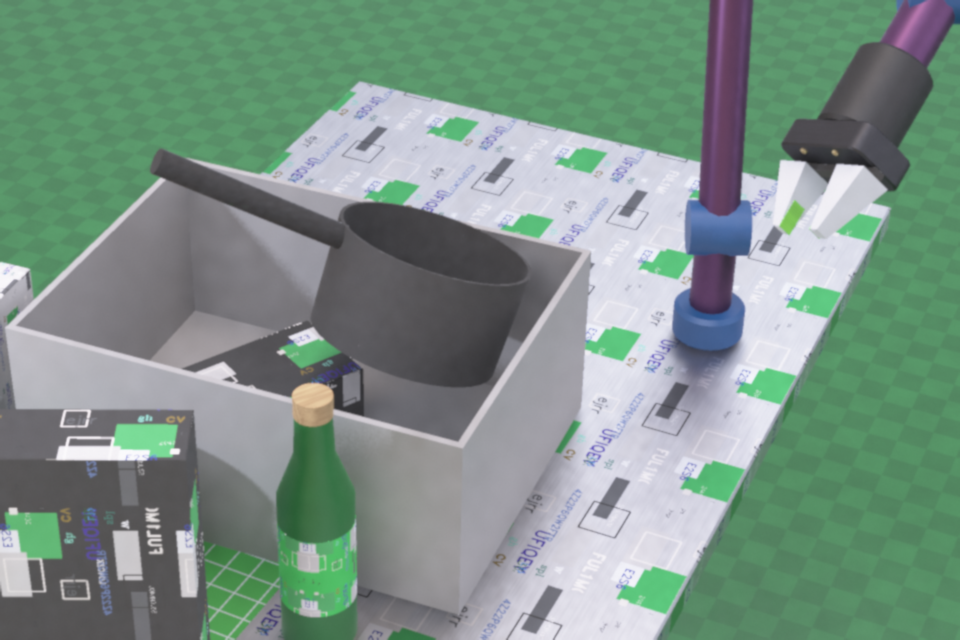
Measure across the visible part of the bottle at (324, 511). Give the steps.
Actual span ≈ 5.8 cm
Edge pixels: (277, 512), (355, 511)
Apparent span = √((355 − 277)² + (512 − 511)²) = 78 px
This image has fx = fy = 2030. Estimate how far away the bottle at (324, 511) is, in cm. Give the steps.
Depth = focal length × actual span / apparent span = 2030 × 5.8 / 78 = 150.9 cm
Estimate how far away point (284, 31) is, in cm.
401.6
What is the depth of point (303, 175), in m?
2.19
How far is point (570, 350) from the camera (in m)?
1.77
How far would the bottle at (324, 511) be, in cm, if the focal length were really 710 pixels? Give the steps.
Depth = focal length × actual span / apparent span = 710 × 5.8 / 78 = 52.8 cm
